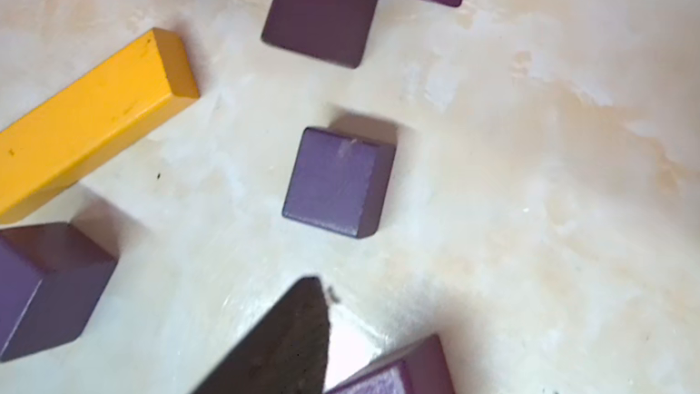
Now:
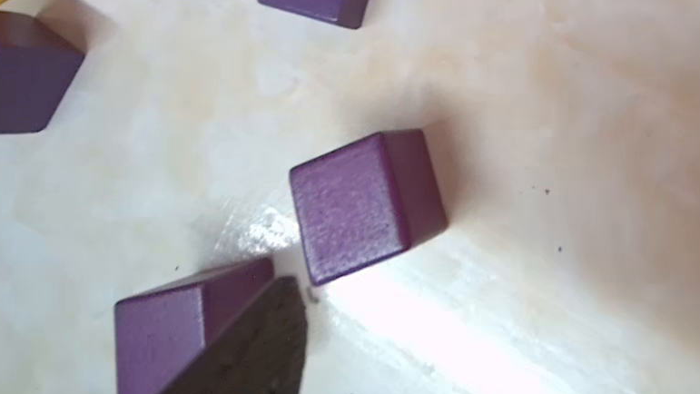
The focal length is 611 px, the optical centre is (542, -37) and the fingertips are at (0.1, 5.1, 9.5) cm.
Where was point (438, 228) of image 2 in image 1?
out of view
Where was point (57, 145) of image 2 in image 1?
[91, 353]
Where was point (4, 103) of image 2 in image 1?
[45, 323]
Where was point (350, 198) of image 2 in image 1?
out of view
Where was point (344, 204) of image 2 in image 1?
out of view
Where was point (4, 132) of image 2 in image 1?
[43, 349]
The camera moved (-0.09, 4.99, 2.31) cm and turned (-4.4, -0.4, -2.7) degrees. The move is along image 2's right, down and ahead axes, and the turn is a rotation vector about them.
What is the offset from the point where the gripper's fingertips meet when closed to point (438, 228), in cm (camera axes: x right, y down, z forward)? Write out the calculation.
Same point in image 1: out of view, so can't triangulate
Depth ≈ 17.6 cm
Right of the camera ≈ -3.0 cm
Down from the camera ≈ 7.1 cm
Offset = (right, down, depth) - fingertips = (-3.0, 7.1, 17.6) - (0.1, 5.1, 9.5) = (-3.1, 2.0, 8.1) cm
Would closing now pinch that exact spot? no
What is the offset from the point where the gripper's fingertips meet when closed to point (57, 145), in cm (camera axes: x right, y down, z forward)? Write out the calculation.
Same point in image 1: (91, 353)
Lens distortion: small, but non-square pixels can throw off triangulation
Depth ≈ 21.5 cm
Right of the camera ≈ -17.1 cm
Down from the camera ≈ 6.0 cm
Offset = (right, down, depth) - fingertips = (-17.1, 6.0, 21.5) - (0.1, 5.1, 9.5) = (-17.2, 0.9, 12.0) cm
Would closing now pinch that exact spot? no
